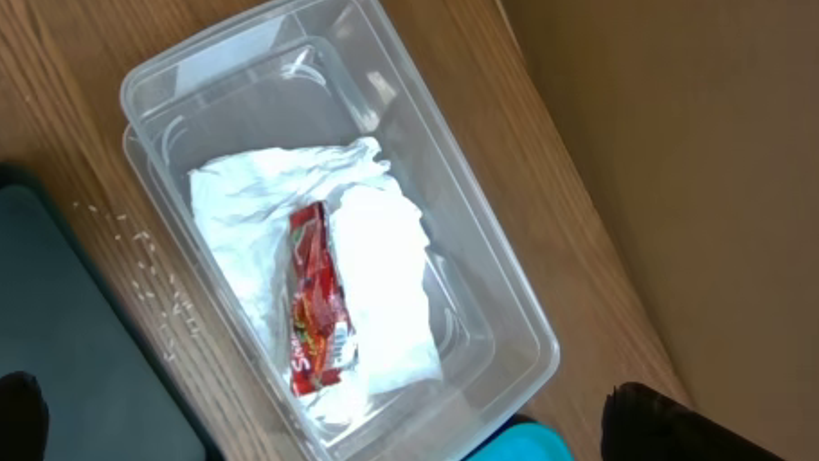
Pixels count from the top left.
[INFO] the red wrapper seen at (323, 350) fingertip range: 323 millimetres
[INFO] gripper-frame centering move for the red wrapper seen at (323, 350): left 4 millimetres; down 203 millimetres
